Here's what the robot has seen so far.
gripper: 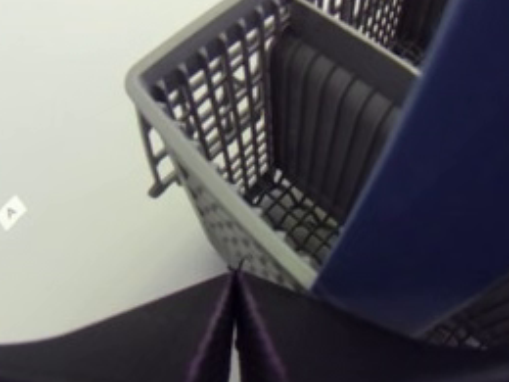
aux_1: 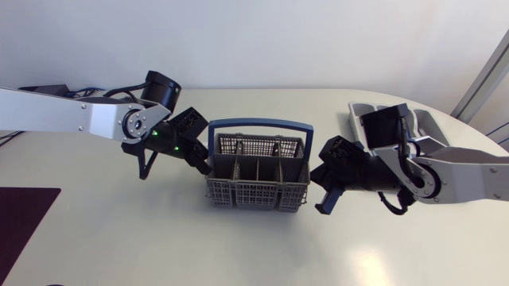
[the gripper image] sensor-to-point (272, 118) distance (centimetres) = 17.6
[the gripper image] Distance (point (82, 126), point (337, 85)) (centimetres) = 16.8
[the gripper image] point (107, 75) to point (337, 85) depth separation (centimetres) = 12.1
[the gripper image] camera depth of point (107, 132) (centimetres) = 24.6
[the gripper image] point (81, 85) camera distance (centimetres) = 26.3
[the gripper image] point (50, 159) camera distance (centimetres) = 24.1
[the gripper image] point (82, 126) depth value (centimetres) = 24.9
